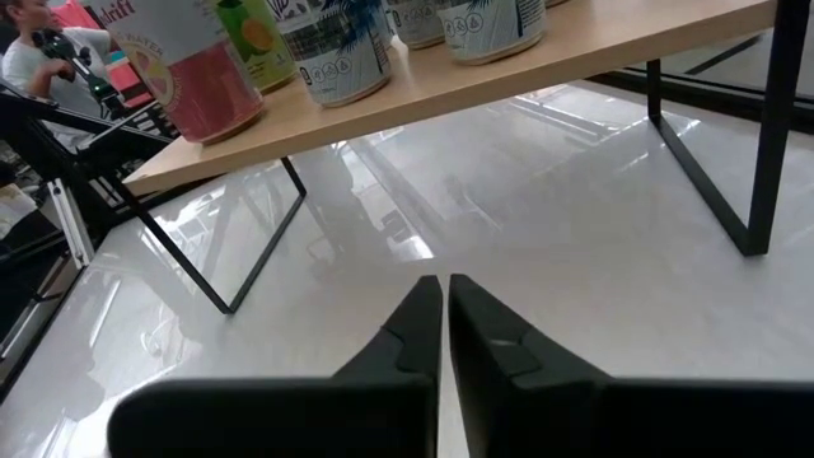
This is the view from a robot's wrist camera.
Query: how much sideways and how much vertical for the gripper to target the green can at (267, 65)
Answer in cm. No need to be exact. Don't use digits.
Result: thirteen centimetres left / six centimetres up
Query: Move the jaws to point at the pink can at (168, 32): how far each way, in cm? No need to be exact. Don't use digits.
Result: sixteen centimetres left / eight centimetres up
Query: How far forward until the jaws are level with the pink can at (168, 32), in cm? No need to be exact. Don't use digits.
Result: eighteen centimetres
